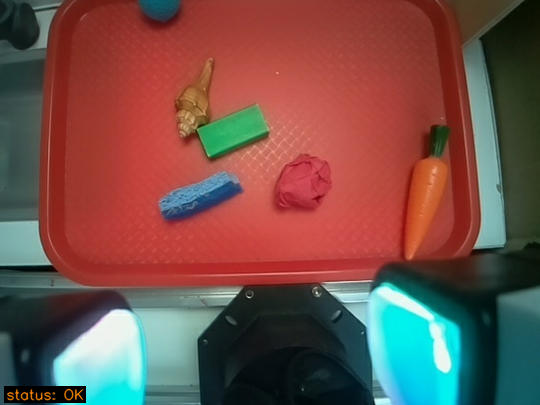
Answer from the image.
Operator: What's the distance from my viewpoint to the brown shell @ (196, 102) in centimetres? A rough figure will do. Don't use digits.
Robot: Twenty-seven centimetres
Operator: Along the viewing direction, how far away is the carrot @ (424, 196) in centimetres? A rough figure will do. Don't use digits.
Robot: Twenty-eight centimetres
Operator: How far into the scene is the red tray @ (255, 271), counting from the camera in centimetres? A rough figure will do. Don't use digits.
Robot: Twenty-eight centimetres
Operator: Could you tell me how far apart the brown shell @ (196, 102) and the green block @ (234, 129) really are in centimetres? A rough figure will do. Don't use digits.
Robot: Four centimetres
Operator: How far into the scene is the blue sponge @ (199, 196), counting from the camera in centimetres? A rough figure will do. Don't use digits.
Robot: Twenty-six centimetres
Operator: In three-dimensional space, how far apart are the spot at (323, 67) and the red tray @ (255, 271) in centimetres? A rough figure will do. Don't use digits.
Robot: Twenty-one centimetres
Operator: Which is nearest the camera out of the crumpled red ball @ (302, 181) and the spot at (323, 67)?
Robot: The crumpled red ball @ (302, 181)
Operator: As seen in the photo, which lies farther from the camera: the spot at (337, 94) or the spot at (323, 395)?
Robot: The spot at (337, 94)
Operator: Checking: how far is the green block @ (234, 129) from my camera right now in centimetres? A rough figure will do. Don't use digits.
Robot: Twenty-eight centimetres
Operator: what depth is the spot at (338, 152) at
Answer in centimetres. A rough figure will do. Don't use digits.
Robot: Thirty centimetres
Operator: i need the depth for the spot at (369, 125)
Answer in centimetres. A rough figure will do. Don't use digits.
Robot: Thirty centimetres
